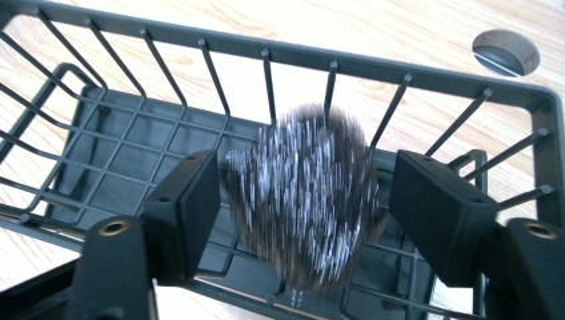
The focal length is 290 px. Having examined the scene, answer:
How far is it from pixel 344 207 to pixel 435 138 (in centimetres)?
14.8

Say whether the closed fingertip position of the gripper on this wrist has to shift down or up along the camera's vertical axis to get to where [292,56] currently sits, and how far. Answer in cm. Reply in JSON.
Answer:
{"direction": "up", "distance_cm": 4.7}

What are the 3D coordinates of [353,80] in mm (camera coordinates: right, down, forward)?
(57, -62, 228)

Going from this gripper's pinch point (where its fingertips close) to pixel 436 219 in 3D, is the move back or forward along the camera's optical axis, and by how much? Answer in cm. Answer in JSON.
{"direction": "back", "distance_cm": 3.6}

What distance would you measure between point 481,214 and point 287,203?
0.174 feet

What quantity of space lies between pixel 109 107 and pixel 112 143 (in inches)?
0.92

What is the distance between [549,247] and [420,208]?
0.031 meters

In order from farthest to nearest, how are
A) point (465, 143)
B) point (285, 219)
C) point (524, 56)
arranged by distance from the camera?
point (524, 56), point (465, 143), point (285, 219)

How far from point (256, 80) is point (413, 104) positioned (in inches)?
4.83

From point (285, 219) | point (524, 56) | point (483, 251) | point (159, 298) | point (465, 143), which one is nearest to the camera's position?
point (483, 251)

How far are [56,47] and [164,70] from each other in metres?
0.193

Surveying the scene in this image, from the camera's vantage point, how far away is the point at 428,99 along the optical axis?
0.218 metres

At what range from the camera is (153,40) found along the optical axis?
126 mm

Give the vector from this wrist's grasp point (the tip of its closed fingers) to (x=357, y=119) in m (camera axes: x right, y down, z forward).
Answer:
(0.047, -0.036, 0.102)

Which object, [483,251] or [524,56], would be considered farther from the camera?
[524,56]

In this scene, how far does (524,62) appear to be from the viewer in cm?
22.9

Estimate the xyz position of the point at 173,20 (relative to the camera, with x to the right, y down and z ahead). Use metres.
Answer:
(-0.099, -0.128, 0.264)

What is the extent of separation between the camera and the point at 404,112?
0.708 ft

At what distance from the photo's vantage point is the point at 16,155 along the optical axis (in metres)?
0.215

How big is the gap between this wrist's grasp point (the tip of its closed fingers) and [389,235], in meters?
0.072

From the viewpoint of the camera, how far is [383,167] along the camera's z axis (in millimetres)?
170

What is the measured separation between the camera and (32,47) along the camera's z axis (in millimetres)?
259

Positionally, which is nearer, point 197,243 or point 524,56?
point 197,243

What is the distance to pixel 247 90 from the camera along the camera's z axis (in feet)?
0.753

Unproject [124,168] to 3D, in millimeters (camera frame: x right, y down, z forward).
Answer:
(-96, 5, 176)

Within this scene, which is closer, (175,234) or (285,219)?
(175,234)

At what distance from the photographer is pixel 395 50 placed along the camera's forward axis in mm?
239
